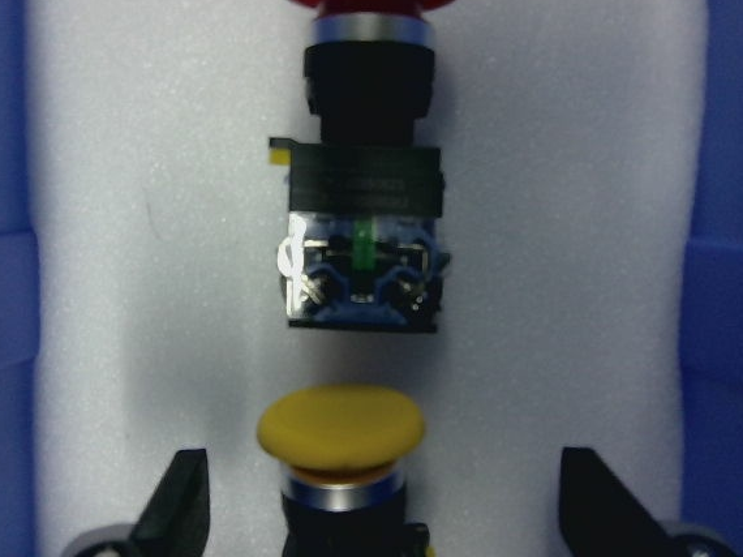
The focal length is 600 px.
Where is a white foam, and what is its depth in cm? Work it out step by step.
Position in the image: (565, 119)
Edge pixels: (41, 243), (681, 243)
Size in the image = 681 - 41 = 640 px
True size ≈ 16.6 cm
Depth = focal length · true size / size in the image = 600 · 16.6 / 640 = 15.6 cm
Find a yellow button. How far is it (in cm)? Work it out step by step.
Position in the image: (327, 427)
Edge pixels: (257, 429), (422, 429)
Size in the image = 422 - 257 = 165 px
True size ≈ 3.9 cm
Depth = focal length · true size / size in the image = 600 · 3.9 / 165 = 14.2 cm
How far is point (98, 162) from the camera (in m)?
0.157
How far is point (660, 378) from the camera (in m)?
0.158
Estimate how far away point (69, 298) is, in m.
0.160
